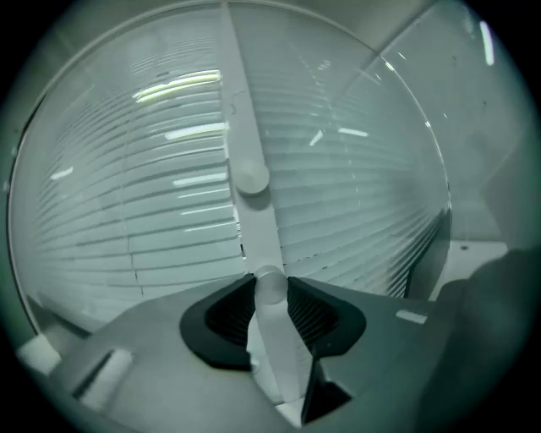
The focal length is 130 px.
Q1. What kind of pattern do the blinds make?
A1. Horizontal stripes

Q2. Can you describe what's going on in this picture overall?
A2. A wide, fisheye-like view looks at a window covered by pale horizontal blinds, with a white upright post running down the middle. Bright streaks of light reflect across the view, and everything has a greenish-grey tint. A grey gripper with dark ribbed jaws sits at the bottom, pointing toward the post.

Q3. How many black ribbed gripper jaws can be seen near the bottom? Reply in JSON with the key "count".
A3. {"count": 2}

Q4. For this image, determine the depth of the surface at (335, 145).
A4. About 17.1 cm.

